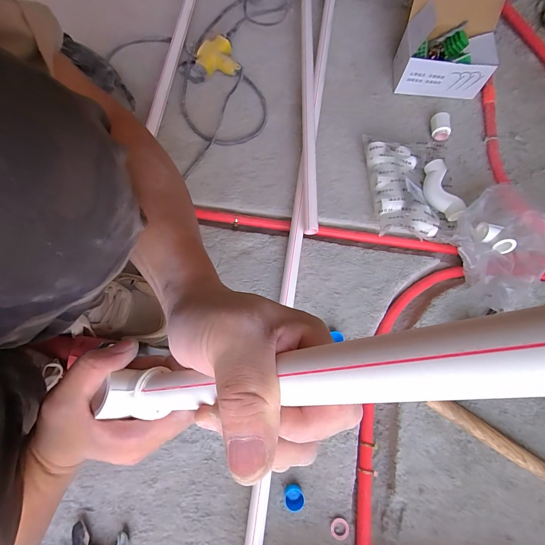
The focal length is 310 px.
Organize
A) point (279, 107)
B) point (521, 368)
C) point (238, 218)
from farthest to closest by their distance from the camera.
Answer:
point (279, 107) > point (238, 218) > point (521, 368)

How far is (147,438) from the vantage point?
222mm

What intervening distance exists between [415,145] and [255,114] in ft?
1.114

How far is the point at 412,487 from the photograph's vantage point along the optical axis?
0.457 metres

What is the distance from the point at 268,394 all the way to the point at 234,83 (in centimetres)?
73.2

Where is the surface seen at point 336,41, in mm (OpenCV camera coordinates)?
(155, -559, 740)

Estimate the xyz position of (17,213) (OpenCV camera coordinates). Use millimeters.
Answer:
(-91, -21, 109)

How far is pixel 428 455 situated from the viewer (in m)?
0.470

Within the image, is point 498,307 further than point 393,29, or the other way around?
point 393,29

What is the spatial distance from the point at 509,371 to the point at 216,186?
58.9 cm

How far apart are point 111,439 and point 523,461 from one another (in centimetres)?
55.7

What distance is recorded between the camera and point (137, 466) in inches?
18.20

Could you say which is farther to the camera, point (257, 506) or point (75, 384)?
point (257, 506)

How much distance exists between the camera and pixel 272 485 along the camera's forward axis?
1.480 ft

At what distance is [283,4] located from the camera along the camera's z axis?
76.6cm

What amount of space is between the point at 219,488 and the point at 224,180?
1.742 feet

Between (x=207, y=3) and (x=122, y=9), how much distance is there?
0.723 feet

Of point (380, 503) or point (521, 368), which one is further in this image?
point (380, 503)

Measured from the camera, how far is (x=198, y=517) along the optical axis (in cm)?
44.3

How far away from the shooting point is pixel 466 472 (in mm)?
460

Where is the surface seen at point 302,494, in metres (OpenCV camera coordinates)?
(0.044, 0.323, 0.447)

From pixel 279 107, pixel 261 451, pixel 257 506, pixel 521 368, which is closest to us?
pixel 521 368

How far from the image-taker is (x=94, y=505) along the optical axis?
1.468 feet
